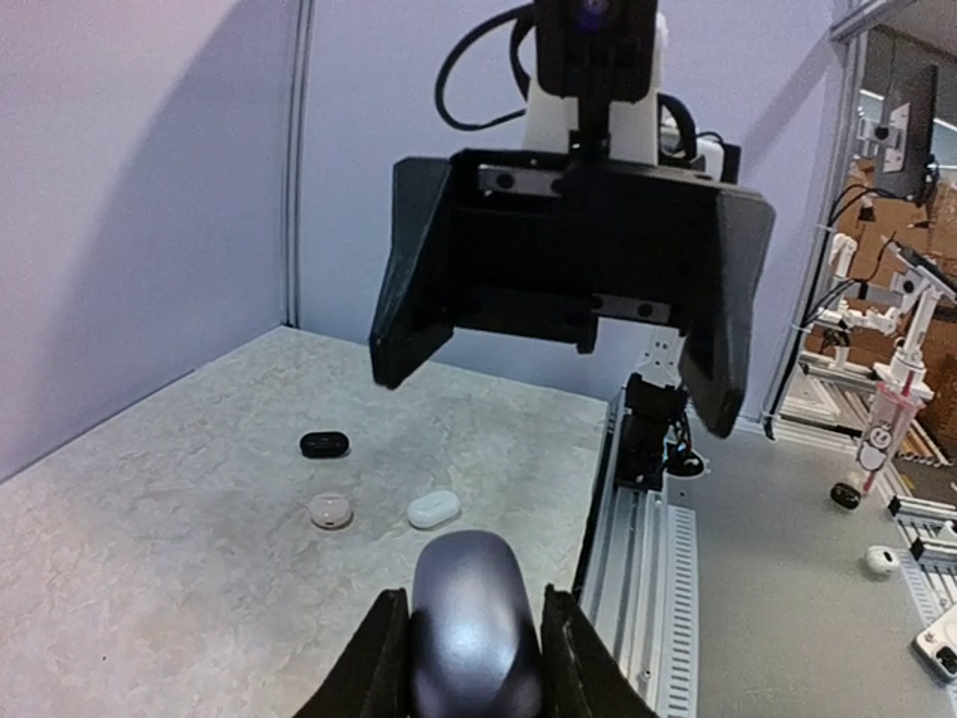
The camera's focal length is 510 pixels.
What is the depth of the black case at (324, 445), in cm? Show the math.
True size ≈ 6.7 cm
Endpoints: (299, 445), (349, 445)
Size in the image = 349 - 299 = 50 px
Distance from the camera = focal length · true size / size in the image = 510 · 6.7 / 50 = 68.3 cm
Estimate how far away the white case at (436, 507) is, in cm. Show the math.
True size ≈ 6.5 cm
Endpoints: (408, 522), (458, 497)
Size in the image = √((458 - 408)² + (522 - 497)²) = 56 px
Distance from the camera = focal length · true size / size in the image = 510 · 6.5 / 56 = 59.2 cm
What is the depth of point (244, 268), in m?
0.932
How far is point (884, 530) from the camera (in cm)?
56.5
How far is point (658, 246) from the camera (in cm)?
16.6
